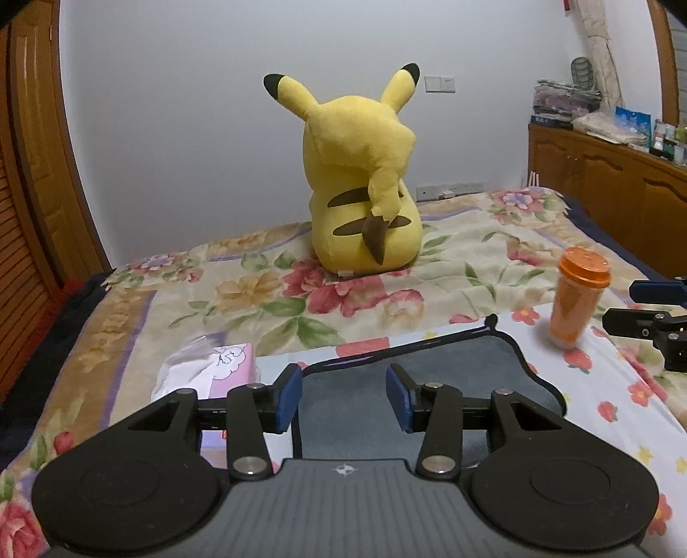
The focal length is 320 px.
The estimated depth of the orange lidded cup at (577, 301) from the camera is 0.341 meters.
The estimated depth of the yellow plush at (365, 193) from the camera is 0.578 meters.
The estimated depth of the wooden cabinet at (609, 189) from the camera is 1.046 meters.
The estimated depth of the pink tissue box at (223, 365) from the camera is 0.353 meters.
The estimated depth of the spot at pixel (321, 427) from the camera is 0.327 meters.
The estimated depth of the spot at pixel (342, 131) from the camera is 0.495 meters.
